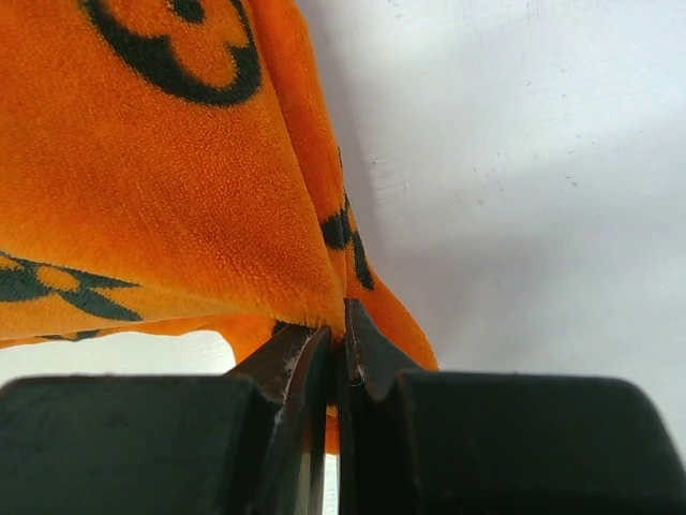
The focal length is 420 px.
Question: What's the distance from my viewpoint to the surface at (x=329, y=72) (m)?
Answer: About 0.233 m.

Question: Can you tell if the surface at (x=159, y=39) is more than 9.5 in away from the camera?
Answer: No.

